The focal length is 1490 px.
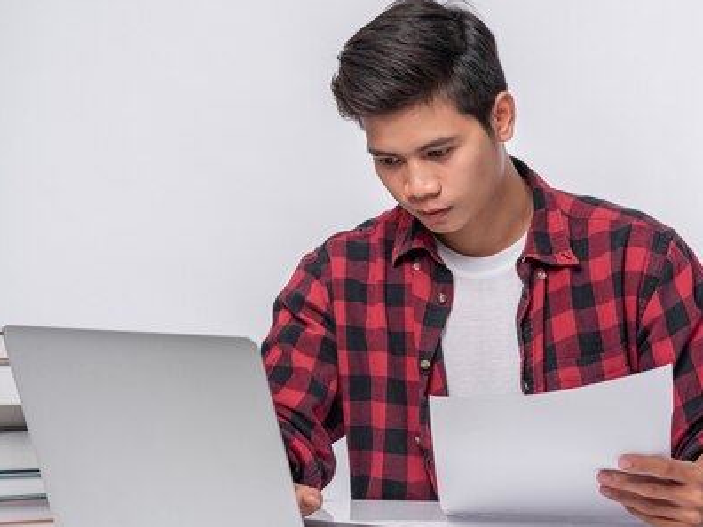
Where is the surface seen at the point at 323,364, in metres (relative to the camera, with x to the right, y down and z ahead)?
(-0.04, 0.15, 2.19)

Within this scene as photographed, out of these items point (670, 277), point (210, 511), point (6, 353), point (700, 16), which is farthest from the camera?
point (700, 16)

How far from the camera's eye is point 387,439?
221 centimetres

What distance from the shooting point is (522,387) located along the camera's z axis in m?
2.12

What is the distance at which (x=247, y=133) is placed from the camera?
3006mm

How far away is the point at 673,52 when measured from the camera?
2811mm

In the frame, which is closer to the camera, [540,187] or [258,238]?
[540,187]

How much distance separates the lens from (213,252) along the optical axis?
3022 mm

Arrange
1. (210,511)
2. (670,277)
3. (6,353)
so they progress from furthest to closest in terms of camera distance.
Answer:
(670,277) > (6,353) > (210,511)

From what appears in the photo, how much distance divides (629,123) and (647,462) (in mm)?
1414

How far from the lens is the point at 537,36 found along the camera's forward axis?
2864 mm

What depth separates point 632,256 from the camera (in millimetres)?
2088

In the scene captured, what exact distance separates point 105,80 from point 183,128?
201 millimetres

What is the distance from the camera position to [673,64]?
2.81 meters

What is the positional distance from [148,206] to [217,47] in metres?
0.36

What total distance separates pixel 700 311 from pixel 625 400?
549 mm

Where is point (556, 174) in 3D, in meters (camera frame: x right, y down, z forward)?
(0.39, -0.17, 2.84)

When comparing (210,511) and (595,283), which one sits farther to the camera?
(595,283)

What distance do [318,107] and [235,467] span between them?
1716mm

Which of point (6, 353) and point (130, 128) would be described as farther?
point (130, 128)

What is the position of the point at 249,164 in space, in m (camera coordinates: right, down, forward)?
(-0.21, -0.20, 3.01)

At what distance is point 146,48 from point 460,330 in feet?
4.01

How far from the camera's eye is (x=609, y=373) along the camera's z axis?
6.92 ft
